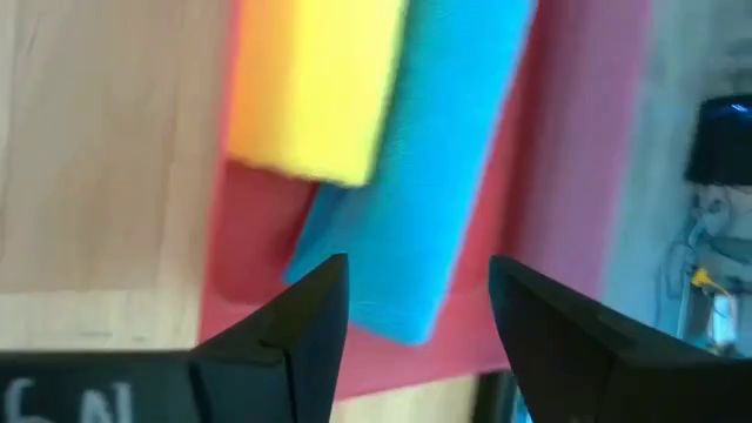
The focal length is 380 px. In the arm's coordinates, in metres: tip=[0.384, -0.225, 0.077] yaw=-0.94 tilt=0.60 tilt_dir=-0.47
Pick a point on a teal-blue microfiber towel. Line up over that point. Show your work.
Teal-blue microfiber towel: at (393, 222)
Going straight down, the gripper lands at: (315, 235)
Offset right in the picture: about 0.024 m
Offset up in the picture: about 0.007 m
Picture right, in the arm's axes = (cos(yaw), sin(yaw)) = (cos(-0.94), sin(-0.94)) = (0.590, -0.808)
Picture up, in the arm's axes = (-sin(yaw), cos(yaw)) = (0.808, 0.590)
Move = offset right * picture right + offset up * picture up = 0.024 * (0.590, -0.808) + 0.007 * (0.808, 0.590) = (0.020, -0.015) m
Goal = tip + move = (0.384, -0.225) + (0.020, -0.015) = (0.404, -0.240) m
Distance to move = sqrt(0.020^2 + (-0.015)^2) = 0.025 m
Lined up before the move (within 0.02 m)? 0.025 >= 0.02, so no
